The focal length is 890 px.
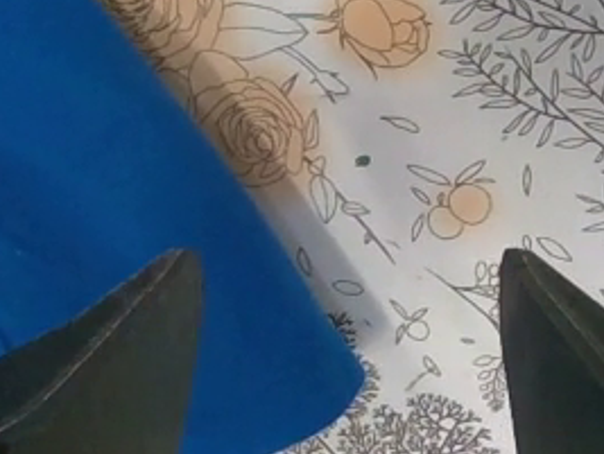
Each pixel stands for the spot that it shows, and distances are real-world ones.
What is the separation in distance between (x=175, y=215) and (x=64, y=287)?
3.2 centimetres

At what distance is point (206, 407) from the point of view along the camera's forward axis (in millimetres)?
206

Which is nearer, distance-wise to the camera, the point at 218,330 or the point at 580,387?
the point at 580,387

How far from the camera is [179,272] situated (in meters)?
0.135

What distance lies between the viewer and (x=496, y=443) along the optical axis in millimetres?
229

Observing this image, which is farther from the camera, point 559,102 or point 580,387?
point 559,102

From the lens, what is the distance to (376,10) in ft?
0.605

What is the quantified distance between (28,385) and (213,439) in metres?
0.121

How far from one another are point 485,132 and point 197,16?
6.8cm

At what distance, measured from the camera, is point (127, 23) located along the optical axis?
0.199 metres

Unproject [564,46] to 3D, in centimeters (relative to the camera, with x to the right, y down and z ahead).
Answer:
(5.4, -3.7, 17.9)

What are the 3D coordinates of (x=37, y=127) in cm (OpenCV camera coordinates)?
(-5.7, -2.2, 19.6)

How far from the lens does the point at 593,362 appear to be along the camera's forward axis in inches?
3.73

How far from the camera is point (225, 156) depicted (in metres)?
0.209

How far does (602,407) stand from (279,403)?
0.126m

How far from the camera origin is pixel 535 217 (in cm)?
19.8

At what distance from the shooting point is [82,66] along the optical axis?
188mm

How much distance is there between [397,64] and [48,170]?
0.080 meters

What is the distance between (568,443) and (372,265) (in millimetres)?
114

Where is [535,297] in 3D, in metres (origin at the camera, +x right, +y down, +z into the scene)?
(0.032, 0.009, 0.119)
